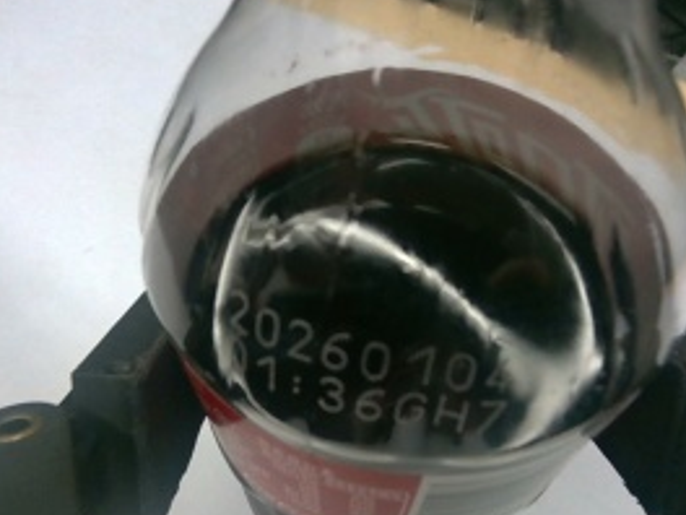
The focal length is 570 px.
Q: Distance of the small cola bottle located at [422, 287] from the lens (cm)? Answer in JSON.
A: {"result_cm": 5.5}
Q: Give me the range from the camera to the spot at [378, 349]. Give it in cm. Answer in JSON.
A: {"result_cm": 5.5}
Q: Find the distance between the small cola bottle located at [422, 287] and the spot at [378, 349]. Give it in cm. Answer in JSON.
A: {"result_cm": 0.7}
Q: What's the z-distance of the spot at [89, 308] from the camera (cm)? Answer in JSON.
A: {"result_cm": 24.1}
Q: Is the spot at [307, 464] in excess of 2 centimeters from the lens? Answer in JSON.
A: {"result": true}
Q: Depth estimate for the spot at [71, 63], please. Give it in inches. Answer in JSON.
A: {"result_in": 14.2}
